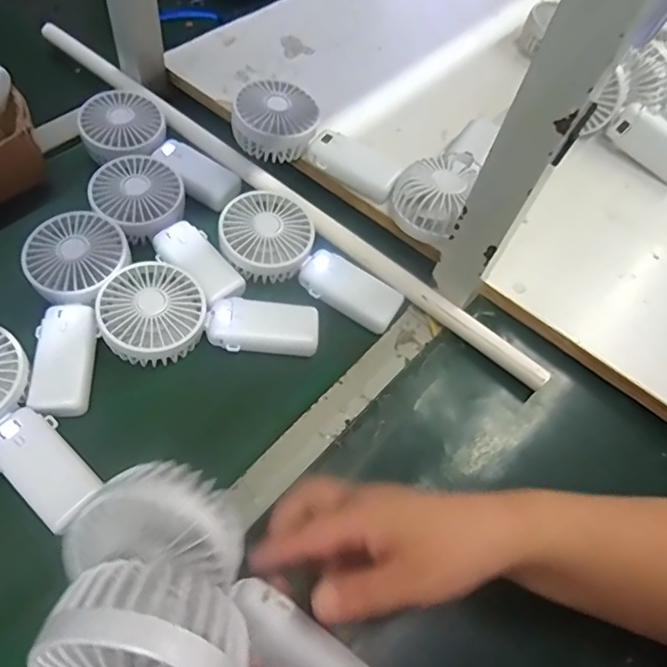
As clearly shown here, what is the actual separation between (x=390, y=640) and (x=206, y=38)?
655 millimetres

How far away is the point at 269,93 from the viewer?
0.53 meters

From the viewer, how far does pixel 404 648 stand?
37.5cm

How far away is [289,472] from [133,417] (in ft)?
0.43

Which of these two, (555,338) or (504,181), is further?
(555,338)

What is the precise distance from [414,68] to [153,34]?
320 millimetres

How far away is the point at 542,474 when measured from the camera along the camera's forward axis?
43.8cm

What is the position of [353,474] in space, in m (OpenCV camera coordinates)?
(0.014, 0.105, 0.407)

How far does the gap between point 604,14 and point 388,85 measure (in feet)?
1.36

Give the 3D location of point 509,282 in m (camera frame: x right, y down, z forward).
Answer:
(0.158, -0.046, 0.507)

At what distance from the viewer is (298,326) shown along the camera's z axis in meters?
0.46

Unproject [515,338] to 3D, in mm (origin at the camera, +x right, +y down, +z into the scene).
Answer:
(165, 5, 510)

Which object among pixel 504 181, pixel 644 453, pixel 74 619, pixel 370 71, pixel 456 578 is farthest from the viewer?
pixel 370 71

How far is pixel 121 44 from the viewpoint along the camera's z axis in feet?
1.89

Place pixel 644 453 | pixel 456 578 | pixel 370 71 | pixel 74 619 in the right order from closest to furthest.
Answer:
1. pixel 74 619
2. pixel 456 578
3. pixel 644 453
4. pixel 370 71

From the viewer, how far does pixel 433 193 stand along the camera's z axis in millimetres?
499

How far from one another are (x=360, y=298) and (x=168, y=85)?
360 mm

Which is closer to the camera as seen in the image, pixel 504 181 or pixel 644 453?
pixel 504 181

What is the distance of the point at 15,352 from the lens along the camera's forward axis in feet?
1.30

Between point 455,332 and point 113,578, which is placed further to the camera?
point 455,332

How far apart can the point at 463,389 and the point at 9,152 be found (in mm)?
467

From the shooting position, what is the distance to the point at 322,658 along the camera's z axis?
0.931 feet

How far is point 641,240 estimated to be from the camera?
1.838ft
